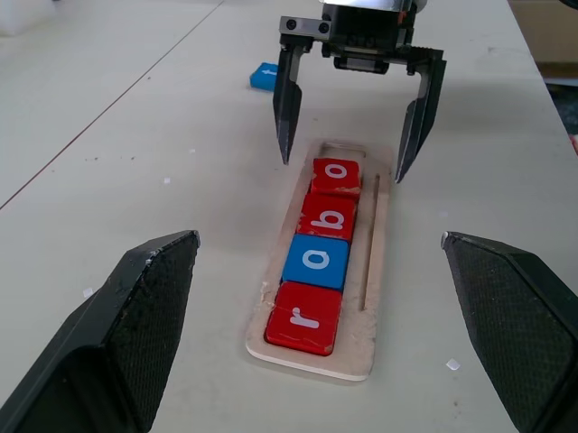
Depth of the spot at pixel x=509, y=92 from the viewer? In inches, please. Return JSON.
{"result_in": 12.6}
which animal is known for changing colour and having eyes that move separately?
the chameleon
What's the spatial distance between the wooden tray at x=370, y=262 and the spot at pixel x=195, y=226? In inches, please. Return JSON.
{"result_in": 4.2}
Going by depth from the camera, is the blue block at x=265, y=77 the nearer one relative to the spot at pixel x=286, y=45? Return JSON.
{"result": false}
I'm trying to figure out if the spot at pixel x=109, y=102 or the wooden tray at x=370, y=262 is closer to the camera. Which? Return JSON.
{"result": "wooden tray at x=370, y=262"}
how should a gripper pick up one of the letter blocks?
pinch it gently by opposite sides
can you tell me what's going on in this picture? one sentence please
a robot gripper hovers over a wooden tray holding a row of red and blue letter blocks on a pale tabletop, with another gripper's dark fingers at the edges of the view.
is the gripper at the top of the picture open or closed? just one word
open
